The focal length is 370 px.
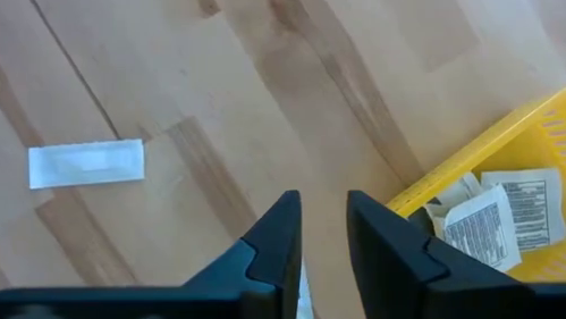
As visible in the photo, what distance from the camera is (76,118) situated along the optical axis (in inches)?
8.13

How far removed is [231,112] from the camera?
21.3 centimetres

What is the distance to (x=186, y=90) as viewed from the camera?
0.693 feet

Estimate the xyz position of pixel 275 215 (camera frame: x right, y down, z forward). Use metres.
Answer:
(-0.002, 0.013, 0.088)

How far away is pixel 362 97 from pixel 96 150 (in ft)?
0.507

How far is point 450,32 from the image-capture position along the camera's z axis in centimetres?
22.4

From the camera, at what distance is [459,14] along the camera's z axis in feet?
0.734

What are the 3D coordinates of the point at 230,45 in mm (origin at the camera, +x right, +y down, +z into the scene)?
(-30, -66, 213)

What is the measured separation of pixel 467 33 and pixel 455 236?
4.97 inches

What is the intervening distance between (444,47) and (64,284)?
0.260 meters

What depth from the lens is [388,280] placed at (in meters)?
0.076

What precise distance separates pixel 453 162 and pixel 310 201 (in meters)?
0.082

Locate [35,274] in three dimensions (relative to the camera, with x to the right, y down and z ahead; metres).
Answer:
(-0.134, 0.062, 0.206)

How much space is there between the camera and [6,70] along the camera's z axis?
20.3cm

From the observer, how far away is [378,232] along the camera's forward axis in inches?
3.14

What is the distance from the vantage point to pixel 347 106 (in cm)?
21.9

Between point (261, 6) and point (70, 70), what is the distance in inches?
4.43

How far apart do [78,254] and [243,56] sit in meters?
0.143
